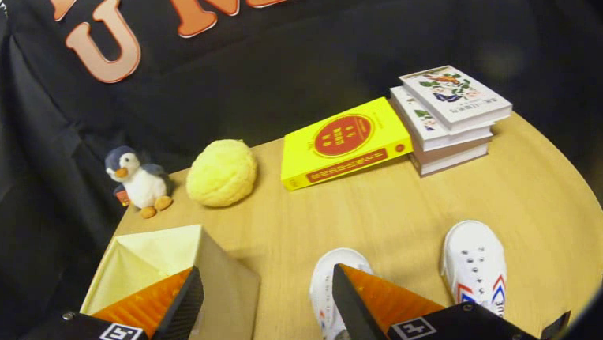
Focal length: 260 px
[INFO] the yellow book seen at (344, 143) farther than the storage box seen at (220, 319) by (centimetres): 26.2
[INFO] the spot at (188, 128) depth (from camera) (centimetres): 79.5
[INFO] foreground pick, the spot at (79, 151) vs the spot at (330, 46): spot at (330, 46)
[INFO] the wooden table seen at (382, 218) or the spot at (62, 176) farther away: spot at (62, 176)
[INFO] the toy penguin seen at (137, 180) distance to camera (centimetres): 59.0
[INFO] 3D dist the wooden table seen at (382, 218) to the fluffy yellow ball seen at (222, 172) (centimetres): 31.4
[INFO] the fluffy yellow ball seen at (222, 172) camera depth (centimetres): 49.3
